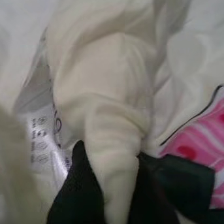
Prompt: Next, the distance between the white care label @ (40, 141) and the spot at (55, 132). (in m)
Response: Estimated: 0.009 metres.

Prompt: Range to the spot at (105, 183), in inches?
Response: 2.5 inches, roughly.

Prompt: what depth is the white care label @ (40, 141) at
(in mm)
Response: The camera is 125 millimetres from the white care label @ (40, 141).

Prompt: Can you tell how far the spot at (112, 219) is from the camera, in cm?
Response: Roughly 6.2 centimetres from the viewpoint.

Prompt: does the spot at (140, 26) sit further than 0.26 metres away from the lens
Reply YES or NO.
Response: NO

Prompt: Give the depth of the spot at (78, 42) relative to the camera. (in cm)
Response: I'd estimate 10.3 centimetres.

